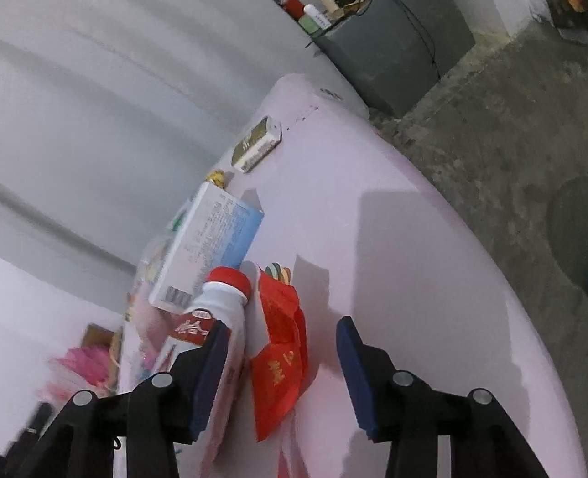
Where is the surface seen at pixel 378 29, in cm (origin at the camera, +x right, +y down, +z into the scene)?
(27.2, -66.0, 67.6)

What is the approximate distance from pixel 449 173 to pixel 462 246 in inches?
26.26

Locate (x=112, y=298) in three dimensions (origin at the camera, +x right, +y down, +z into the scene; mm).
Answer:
(-898, 282, 1166)

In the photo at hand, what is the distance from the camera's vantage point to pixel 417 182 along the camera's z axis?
191mm

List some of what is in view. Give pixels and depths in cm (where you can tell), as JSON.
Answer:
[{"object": "crumpled red wrapper", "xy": [281, 358], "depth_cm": 15.4}, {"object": "red-capped white bottle", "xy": [219, 316]}]

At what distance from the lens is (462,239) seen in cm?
14.5

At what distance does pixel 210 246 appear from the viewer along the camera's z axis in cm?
26.1

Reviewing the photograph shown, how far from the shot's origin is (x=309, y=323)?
7.27 inches

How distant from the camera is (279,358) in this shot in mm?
155

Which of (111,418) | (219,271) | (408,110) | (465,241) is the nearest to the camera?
(111,418)

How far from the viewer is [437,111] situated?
0.798 meters

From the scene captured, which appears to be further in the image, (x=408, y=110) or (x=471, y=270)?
(x=408, y=110)

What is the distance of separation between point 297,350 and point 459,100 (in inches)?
38.62

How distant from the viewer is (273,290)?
0.146 meters

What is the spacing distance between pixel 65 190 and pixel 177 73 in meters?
0.597

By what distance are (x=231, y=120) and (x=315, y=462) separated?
949 mm

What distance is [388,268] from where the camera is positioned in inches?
6.41

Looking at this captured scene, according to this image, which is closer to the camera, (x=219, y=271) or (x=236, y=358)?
(x=236, y=358)
